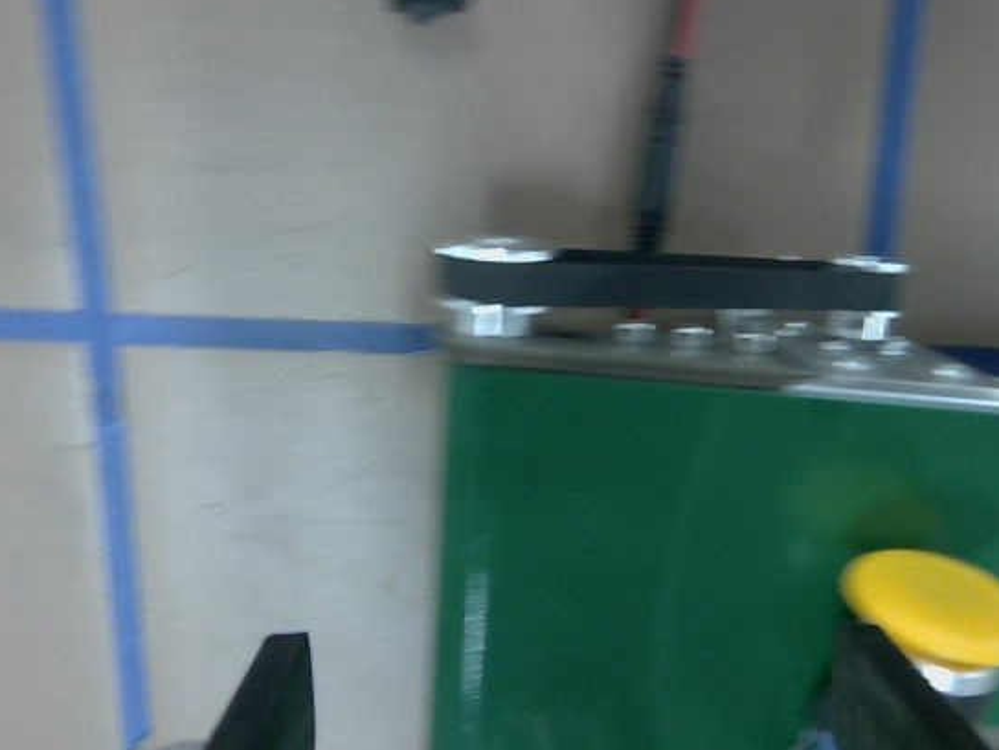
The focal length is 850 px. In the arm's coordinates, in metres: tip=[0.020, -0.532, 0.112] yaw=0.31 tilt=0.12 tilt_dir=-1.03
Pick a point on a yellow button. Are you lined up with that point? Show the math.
Yellow button: pixel (954, 614)
Spot straight below the gripper: (542, 515)
Gap right in the picture: about 0.097 m
Gap up in the picture: about -0.019 m
Picture right, in the arm's axes = (cos(yaw), sin(yaw)) = (cos(0.31), sin(0.31)) = (0.952, 0.305)
Picture up, in the arm's axes = (-sin(yaw), cos(yaw)) = (-0.305, 0.952)
Move = gap right * picture right + gap up * picture up = 0.097 * (0.952, 0.305) + (-0.019) * (-0.305, 0.952) = (0.098, 0.011) m
New position = tip + move = (0.020, -0.532) + (0.098, 0.011) = (0.118, -0.521) m
Length of the move = sqrt(0.098^2 + 0.011^2) = 0.099 m
Lined up (within 0.02 m)? 0.099 >= 0.02, so no
